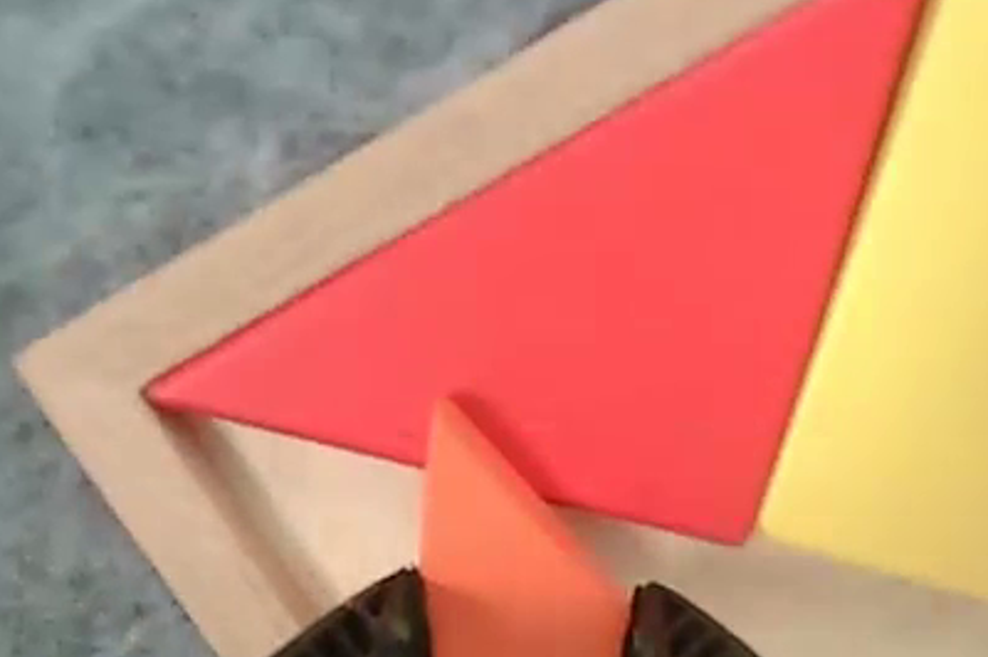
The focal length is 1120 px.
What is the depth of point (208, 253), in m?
0.12
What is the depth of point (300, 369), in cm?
12.8
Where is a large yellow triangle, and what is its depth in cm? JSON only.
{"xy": [981, 448], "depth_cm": 13.7}
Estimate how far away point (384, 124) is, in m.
0.13
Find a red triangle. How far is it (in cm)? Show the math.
Pixel: (618, 302)
Opposite edges: (537, 159), (751, 524)
Size in pixels = √((751 - 537)² + (524 - 159)²) = 423 px
Actual size ≈ 5.0 cm
Distance = focal length × actual size / size in pixels = 1120 × 5.0 / 423 = 13.2 cm
